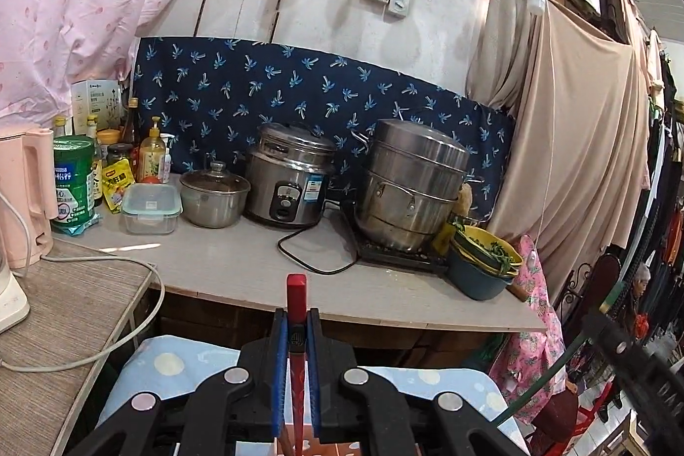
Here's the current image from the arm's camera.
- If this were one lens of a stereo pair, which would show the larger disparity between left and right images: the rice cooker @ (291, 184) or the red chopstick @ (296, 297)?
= the red chopstick
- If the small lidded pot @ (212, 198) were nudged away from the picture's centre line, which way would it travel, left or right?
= left
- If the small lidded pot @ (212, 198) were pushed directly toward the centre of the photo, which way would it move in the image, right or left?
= right
